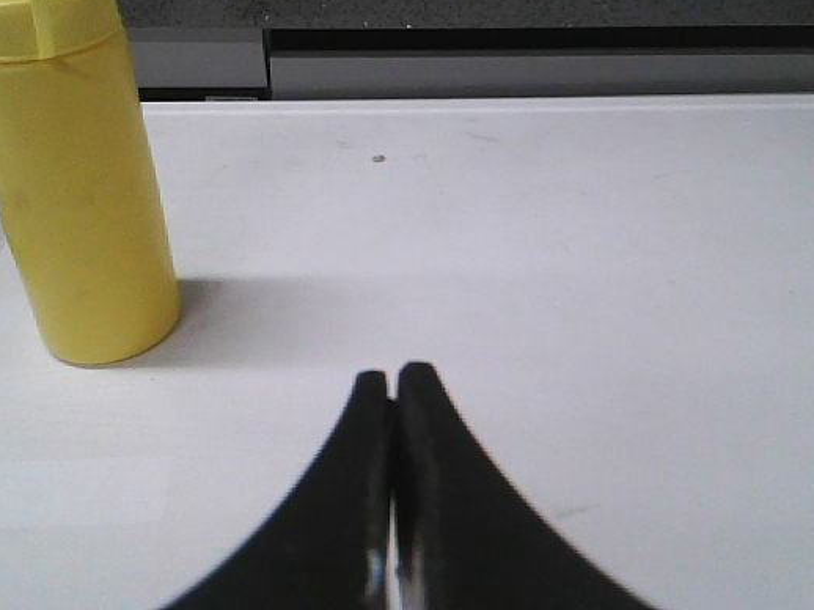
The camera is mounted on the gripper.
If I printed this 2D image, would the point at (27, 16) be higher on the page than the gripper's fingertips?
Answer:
Yes.
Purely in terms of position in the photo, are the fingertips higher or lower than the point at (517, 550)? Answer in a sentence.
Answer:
In the photo, the fingertips appear higher than the point at (517, 550).
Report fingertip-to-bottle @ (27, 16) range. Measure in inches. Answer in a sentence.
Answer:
Distance from the claw tips to the bottle is estimated at 8.4in.
